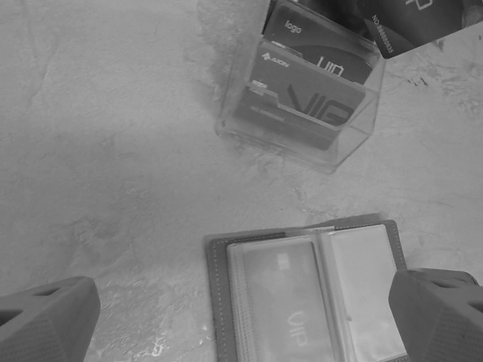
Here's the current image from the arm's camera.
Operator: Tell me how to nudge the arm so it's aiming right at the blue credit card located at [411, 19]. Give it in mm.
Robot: Slide 100mm to the right and 81mm up.
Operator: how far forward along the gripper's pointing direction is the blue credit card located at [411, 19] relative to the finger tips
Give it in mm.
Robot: Approximately 126mm.
